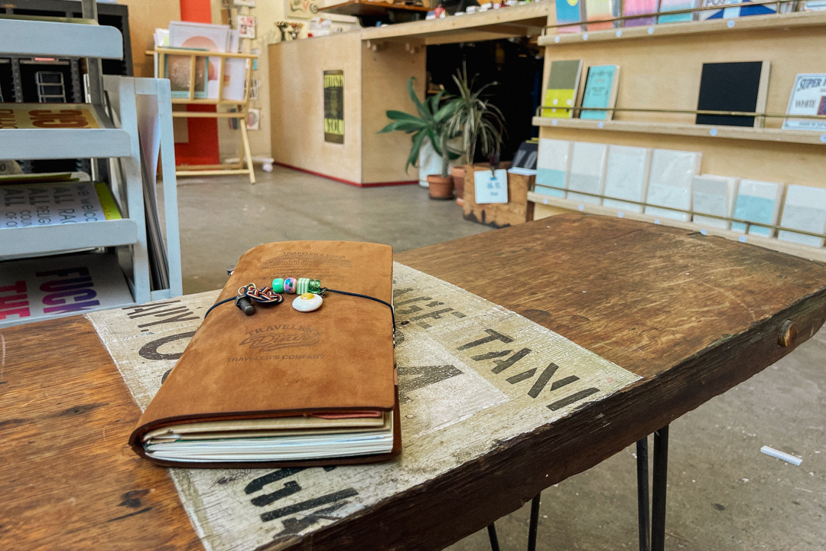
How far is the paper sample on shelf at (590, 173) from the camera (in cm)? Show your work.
Edges: (591, 142), (584, 202)
Actual span ≈ 27.1 cm
Apparent span = √((591 − 584)² + (202 − 142)²) = 60 px
Focal length ≈ 570 px
Depth = focal length × actual span / apparent span = 570 × 27.1 / 60 = 257.4 cm
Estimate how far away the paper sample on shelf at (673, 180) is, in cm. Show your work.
Edges: (678, 150), (667, 218)
Actual span ≈ 26.8 cm
Apparent span = √((678 − 667)² + (218 − 150)²) = 69 px
Depth = focal length × actual span / apparent span = 570 × 26.8 / 69 = 221.4 cm
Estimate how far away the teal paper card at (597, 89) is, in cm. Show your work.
Edges: (605, 65), (595, 119)
Actual span ≈ 24.0 cm
Apparent span = √((605 − 595)² + (119 − 65)²) = 55 px
Depth = focal length × actual span / apparent span = 570 × 24.0 / 55 = 248.7 cm
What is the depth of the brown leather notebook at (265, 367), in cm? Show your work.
Edges: (129, 436), (401, 436)
Actual span ≈ 19.9 cm
Apparent span = 401 − 129 = 272 px
Depth = focal length × actual span / apparent span = 570 × 19.9 / 272 = 41.7 cm
